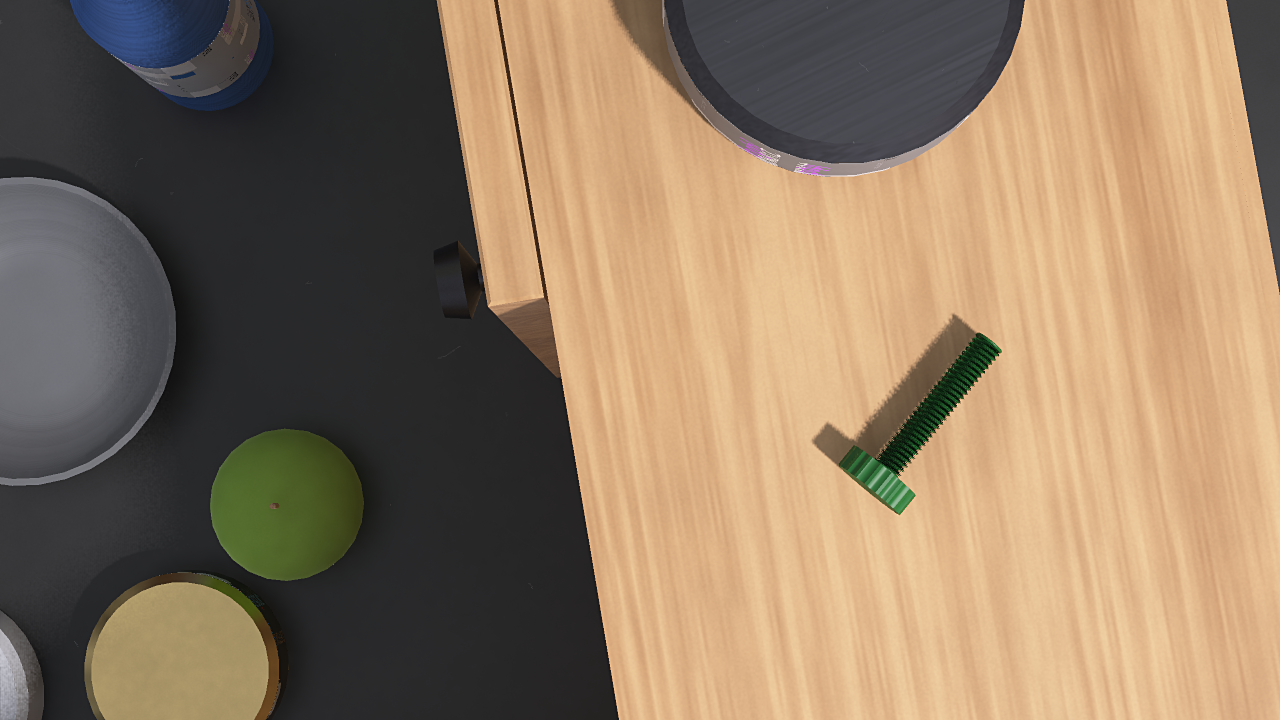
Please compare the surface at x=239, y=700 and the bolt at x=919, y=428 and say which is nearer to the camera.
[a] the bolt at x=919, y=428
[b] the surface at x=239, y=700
[a]
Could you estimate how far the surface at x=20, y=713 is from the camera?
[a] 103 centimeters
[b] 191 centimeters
[a]
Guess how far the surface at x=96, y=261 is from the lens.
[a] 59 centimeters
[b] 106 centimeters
[b]
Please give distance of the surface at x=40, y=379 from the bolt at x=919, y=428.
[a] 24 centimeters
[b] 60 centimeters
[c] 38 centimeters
[b]
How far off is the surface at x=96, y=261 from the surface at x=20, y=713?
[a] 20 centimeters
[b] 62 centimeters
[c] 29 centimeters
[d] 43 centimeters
[a]
